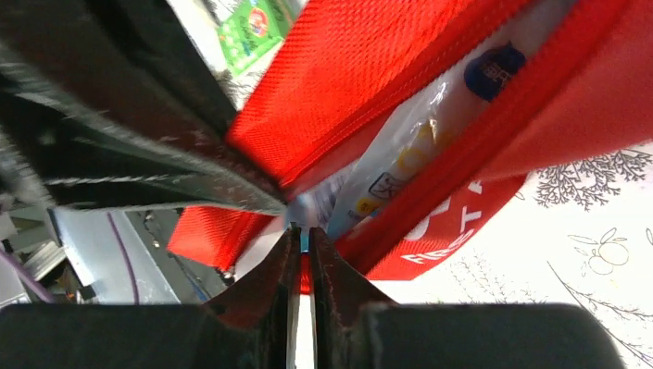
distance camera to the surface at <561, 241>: 17.6cm.
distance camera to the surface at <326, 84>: 9.6cm.
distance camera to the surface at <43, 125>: 9.9cm.
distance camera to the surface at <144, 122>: 9.5cm.
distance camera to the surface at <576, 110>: 13.2cm.
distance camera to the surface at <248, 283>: 9.1cm.
